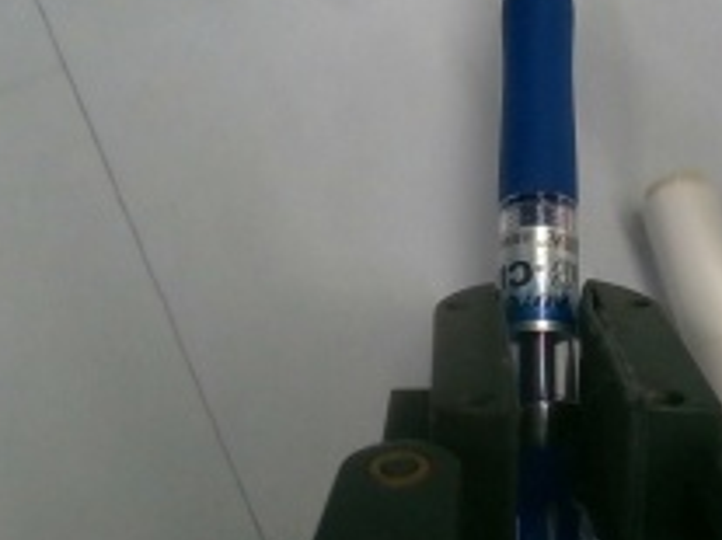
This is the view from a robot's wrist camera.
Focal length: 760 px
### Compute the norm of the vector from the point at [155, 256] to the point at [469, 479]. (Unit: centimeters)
About 8.3 cm.

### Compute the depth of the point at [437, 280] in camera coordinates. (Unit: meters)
About 0.128 m.

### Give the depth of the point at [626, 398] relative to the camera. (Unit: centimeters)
About 7.0 cm.

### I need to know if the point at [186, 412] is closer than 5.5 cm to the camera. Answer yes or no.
No.

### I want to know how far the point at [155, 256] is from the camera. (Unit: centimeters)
About 13.6 cm.

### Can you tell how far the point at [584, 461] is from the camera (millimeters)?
About 82 mm.

